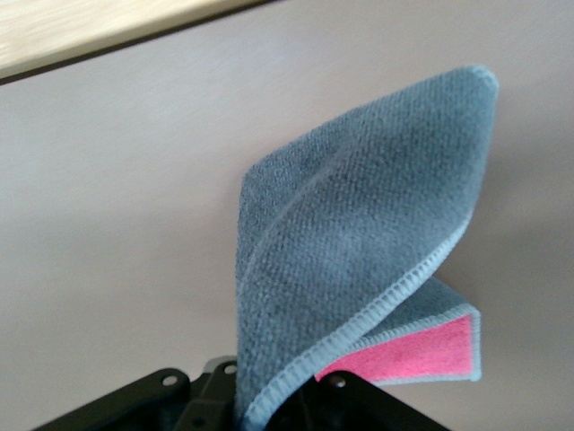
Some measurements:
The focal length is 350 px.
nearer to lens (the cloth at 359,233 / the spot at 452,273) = the cloth at 359,233
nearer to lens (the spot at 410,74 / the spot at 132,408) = the spot at 132,408
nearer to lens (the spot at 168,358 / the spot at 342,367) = the spot at 342,367
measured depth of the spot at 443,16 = 170 mm
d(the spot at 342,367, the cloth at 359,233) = 109 mm
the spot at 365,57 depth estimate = 179 mm
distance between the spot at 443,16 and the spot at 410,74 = 30 mm
